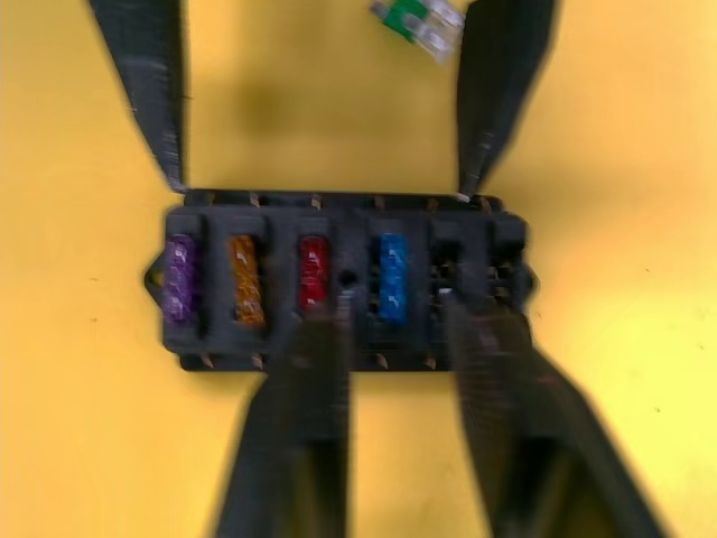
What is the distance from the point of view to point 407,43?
0.140 m

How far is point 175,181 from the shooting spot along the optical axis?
0.335 feet

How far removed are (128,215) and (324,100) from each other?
2.67 inches

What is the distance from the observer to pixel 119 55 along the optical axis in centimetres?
8.5

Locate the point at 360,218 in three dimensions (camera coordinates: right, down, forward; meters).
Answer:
(0.000, -0.012, 0.106)

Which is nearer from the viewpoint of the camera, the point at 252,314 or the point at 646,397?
the point at 252,314

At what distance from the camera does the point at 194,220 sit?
10.2cm

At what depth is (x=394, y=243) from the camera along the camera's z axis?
0.102 meters

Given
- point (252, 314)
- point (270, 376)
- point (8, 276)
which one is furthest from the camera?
point (8, 276)

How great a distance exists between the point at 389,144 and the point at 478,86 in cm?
3.6

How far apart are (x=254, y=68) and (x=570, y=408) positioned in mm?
125

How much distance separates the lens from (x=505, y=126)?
0.346 ft

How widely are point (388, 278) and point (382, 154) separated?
0.052m

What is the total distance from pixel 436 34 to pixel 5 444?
0.173 m

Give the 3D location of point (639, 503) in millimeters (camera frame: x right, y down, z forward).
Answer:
(34, 29, 53)

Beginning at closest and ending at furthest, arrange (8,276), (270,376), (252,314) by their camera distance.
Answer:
(270,376)
(252,314)
(8,276)

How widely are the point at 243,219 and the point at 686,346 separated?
0.459 feet

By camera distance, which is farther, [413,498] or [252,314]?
[413,498]

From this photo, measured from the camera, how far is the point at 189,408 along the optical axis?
122 mm

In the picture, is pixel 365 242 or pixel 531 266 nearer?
pixel 365 242

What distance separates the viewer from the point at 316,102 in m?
0.135

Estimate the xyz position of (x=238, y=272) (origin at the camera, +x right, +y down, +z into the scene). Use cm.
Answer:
(-2.7, 0.1, 9.6)

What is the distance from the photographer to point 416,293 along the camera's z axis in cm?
10.6
